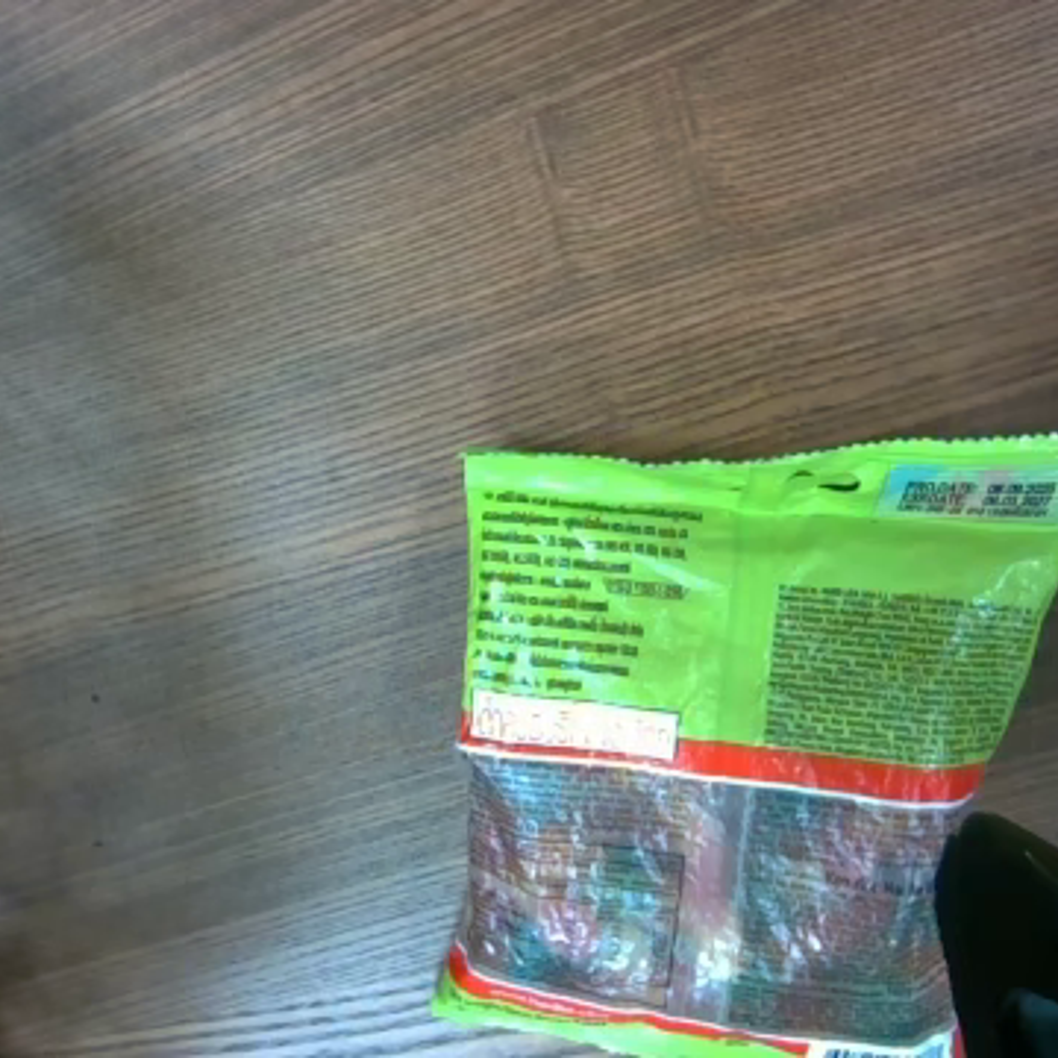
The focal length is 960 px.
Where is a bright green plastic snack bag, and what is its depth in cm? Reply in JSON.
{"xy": [706, 677], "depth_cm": 22.3}
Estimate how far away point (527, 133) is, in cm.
24.2
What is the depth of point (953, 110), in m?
0.23
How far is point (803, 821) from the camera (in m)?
0.22
